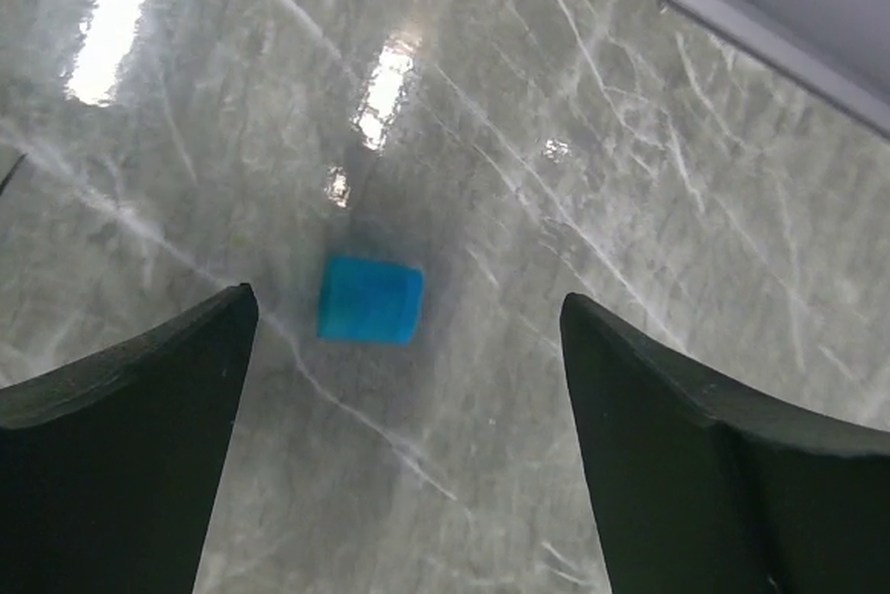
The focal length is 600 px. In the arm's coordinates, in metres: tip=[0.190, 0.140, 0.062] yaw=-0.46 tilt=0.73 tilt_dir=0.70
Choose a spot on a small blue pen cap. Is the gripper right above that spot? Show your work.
Small blue pen cap: pixel (370, 299)
Spot straight below the gripper: (365, 257)
Error right in the picture: about 0.001 m
Error up in the picture: about -0.013 m
Picture right, in the arm's axes = (cos(yaw), sin(yaw)) = (cos(-0.46), sin(-0.46)) = (0.896, -0.444)
Picture up, in the arm's axes = (-sin(yaw), cos(yaw)) = (0.444, 0.896)
Move = error right * picture right + error up * picture up = 0.001 * (0.896, -0.444) + (-0.013) * (0.444, 0.896) = (-0.005, -0.012) m
Goal = tip + move = (0.190, 0.140) + (-0.005, -0.012) = (0.185, 0.128) m
Distance to move = sqrt((-0.005)^2 + (-0.012)^2) = 0.013 m
Lined up (within 0.02 m)? 0.013 < 0.02, so yes
